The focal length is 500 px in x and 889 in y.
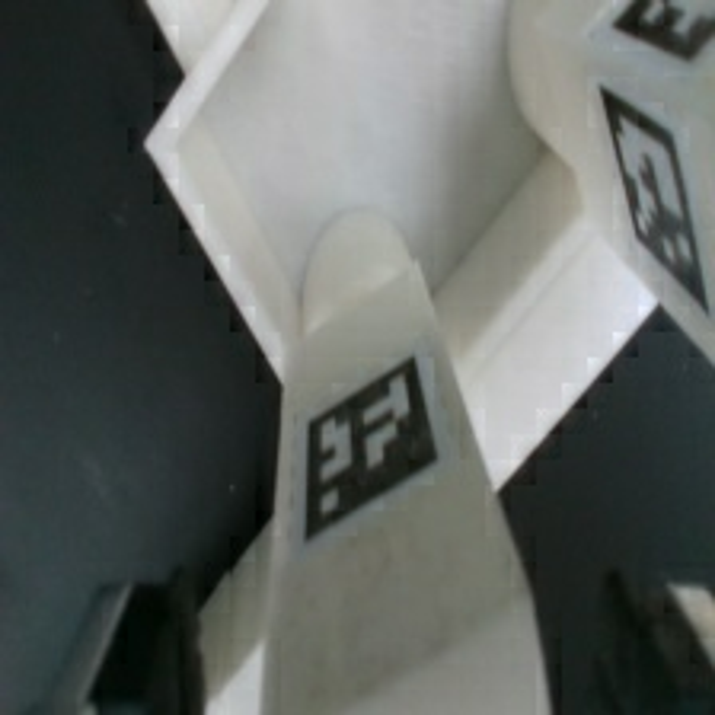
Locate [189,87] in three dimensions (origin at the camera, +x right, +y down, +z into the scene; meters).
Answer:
(-0.034, -0.030, 0.101)

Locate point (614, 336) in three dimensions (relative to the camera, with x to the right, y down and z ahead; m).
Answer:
(0.062, -0.002, 0.124)

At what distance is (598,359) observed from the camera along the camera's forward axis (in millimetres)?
125

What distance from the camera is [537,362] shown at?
12.4 centimetres

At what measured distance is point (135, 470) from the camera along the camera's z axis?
15.0 cm

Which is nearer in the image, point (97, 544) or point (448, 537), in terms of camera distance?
point (448, 537)

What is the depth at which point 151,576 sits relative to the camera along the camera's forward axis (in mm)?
160

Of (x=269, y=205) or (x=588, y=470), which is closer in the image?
(x=269, y=205)

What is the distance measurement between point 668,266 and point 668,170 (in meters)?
0.015

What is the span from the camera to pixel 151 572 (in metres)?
0.160

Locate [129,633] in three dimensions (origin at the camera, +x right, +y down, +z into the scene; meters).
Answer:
(-0.033, 0.022, 0.072)

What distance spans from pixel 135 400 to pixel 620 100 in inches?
5.02

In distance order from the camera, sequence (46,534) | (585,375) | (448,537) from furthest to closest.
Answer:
(46,534)
(585,375)
(448,537)

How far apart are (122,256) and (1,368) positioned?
0.039m

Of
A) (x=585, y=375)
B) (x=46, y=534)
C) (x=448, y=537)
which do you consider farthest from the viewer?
(x=46, y=534)

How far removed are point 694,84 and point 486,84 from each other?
70 millimetres

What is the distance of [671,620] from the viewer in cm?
7.2

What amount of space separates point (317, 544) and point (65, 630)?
132 millimetres

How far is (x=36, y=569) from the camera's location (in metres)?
0.155

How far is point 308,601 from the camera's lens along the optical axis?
0.065 meters

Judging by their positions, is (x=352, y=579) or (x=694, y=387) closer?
(x=352, y=579)

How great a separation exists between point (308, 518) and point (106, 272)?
8.9 cm

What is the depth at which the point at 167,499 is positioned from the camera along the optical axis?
0.505 feet
